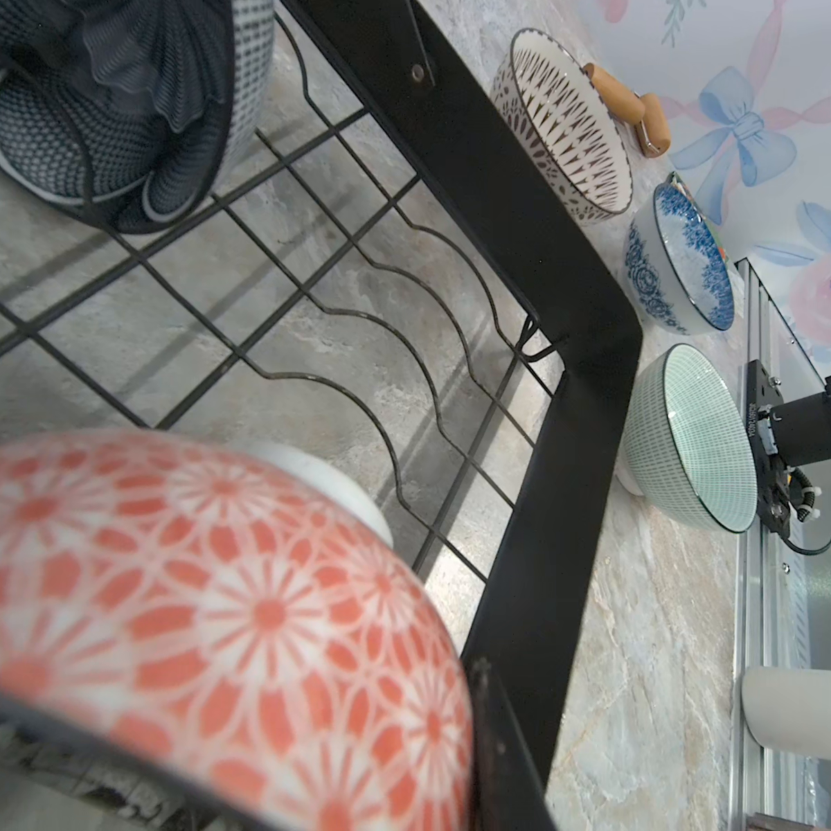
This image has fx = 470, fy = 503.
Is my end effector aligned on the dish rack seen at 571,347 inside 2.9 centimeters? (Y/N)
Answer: N
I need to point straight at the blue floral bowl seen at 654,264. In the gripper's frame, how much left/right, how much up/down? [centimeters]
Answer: Move 14 centimeters right and 3 centimeters up.
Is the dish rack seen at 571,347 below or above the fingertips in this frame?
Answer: The dish rack seen at 571,347 appears above the fingertips in the frame.
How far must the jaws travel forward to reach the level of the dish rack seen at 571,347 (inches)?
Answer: About 8 inches, forward only.
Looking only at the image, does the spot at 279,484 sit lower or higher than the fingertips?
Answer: The spot at 279,484 is higher in the image.
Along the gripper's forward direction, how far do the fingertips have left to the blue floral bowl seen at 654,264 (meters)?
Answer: The blue floral bowl seen at 654,264: 0.29 meters.
